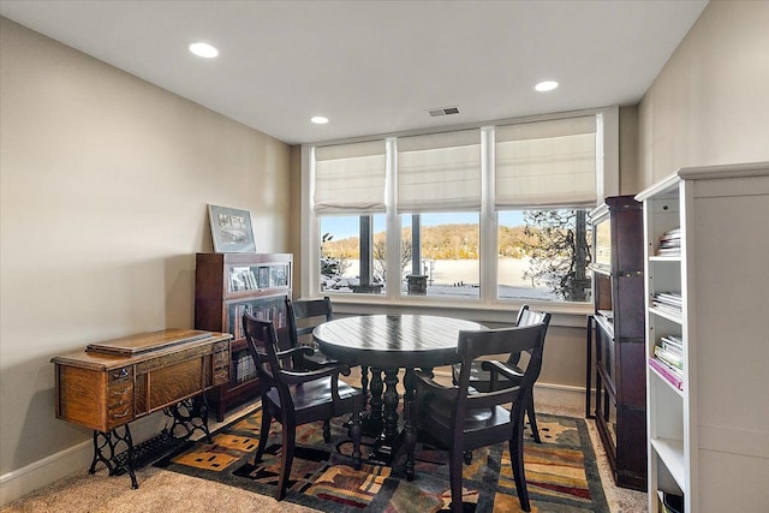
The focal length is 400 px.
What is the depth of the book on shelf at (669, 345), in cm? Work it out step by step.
Endpoints: (659, 345), (682, 345)
Physical size ≈ 10.0 cm
Size in pixels = 682 − 659 = 23 px
Depth = focal length × physical size ÷ size in pixels = 400 × 10.0 ÷ 23 = 173.9 cm
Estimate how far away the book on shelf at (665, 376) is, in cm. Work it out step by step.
Endpoints: (649, 358), (682, 387)
Physical size ≈ 18.6 cm
Size in pixels = √((682 − 649)² + (387 − 358)²) = 44 px
Depth = focal length × physical size ÷ size in pixels = 400 × 18.6 ÷ 44 = 169.1 cm
